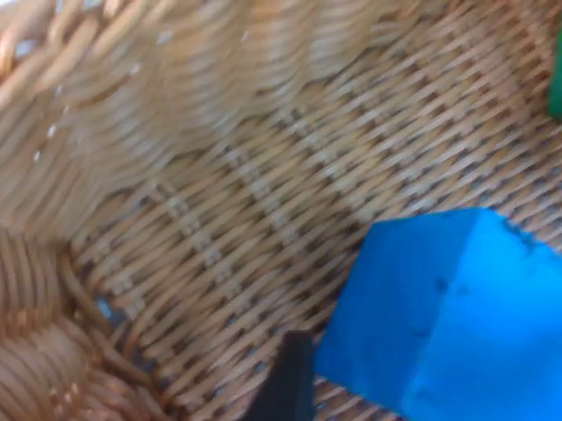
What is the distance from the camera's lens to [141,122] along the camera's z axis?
0.127 meters

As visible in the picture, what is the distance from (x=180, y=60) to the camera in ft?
0.382

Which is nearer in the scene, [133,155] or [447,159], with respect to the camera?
[133,155]

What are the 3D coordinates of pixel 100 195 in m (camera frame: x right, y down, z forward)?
(-0.048, -0.007, 0.141)

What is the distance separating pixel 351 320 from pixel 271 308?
0.090ft

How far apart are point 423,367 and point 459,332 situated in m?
0.012

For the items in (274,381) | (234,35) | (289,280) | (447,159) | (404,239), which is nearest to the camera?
(274,381)

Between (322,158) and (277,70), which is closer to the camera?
(277,70)

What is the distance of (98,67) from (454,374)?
99 mm

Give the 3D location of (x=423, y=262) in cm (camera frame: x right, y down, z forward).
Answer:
(3.4, 1.0, 13.1)

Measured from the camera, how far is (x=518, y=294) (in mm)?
128

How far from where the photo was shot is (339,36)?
0.153m

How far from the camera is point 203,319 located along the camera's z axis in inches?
6.08

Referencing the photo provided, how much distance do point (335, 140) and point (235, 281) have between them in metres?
0.055

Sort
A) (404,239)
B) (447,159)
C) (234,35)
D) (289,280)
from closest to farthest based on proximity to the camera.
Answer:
(234,35)
(404,239)
(289,280)
(447,159)

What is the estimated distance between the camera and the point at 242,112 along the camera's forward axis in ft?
0.503

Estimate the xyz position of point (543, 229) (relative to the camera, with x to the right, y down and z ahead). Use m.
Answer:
(0.093, 0.003, 0.195)

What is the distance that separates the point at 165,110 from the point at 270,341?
0.241ft

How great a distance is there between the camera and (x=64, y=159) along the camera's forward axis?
11.8 cm

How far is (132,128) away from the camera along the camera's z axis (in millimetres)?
127

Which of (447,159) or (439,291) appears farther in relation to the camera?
(447,159)

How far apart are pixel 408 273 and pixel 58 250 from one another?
8.9 cm

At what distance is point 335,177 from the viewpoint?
170mm
